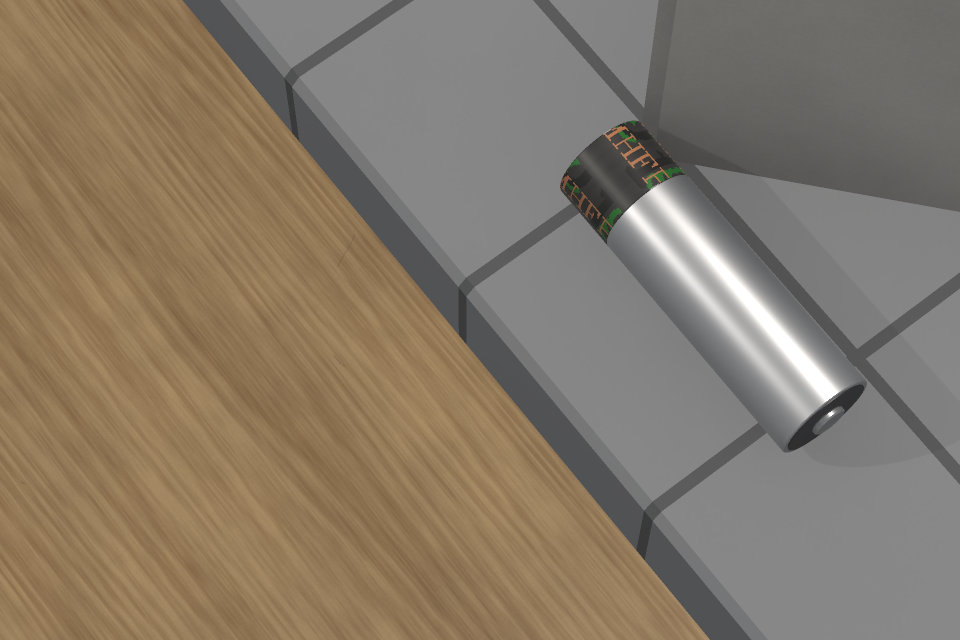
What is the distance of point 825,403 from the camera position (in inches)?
19.71

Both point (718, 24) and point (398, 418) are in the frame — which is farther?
point (398, 418)

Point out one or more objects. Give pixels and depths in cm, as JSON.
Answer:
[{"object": "battery", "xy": [712, 286], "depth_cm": 51.0}]

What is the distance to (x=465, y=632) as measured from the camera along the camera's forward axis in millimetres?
1239

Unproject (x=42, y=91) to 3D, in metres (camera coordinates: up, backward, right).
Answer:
(0.116, -1.345, -0.221)

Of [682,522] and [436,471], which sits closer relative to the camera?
[682,522]

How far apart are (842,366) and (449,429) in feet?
2.55

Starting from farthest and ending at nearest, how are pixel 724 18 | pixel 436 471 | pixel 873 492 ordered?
pixel 436 471, pixel 873 492, pixel 724 18

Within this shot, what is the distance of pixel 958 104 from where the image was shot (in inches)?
19.58

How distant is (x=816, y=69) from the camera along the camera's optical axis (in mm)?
496

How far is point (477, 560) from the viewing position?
1.25 meters

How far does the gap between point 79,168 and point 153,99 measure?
0.171 ft

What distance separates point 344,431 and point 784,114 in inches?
30.61

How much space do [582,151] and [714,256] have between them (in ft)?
0.11

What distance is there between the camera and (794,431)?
19.80 inches

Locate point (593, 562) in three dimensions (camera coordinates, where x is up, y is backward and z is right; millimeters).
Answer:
(-114, -1252, 53)

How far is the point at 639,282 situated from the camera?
1.716ft

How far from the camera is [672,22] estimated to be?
498mm
